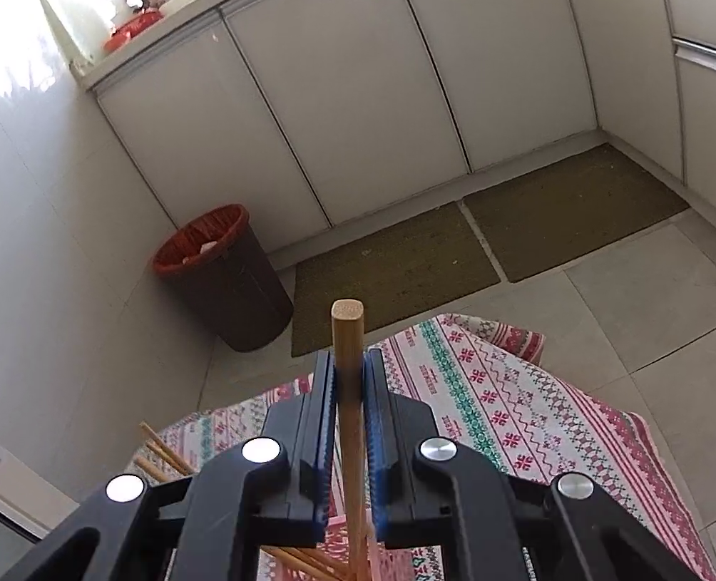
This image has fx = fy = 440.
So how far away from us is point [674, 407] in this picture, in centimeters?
54 cm

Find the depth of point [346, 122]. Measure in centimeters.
102 cm

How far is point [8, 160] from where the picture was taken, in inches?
24 in

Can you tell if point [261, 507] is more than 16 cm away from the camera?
nope

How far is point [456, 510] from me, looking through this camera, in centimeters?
6 cm

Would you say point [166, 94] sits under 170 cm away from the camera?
yep

